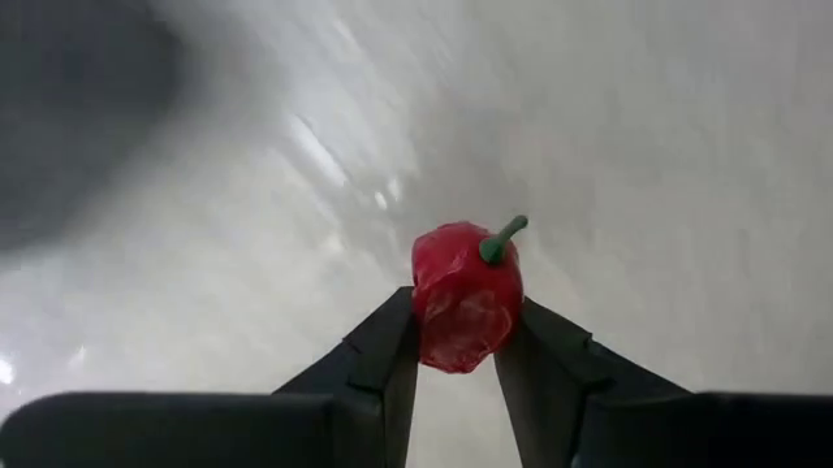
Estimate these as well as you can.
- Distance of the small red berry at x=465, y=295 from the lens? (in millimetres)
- 87mm
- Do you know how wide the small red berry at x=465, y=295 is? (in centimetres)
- 2.3cm
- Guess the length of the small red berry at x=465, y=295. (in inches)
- 1.4in
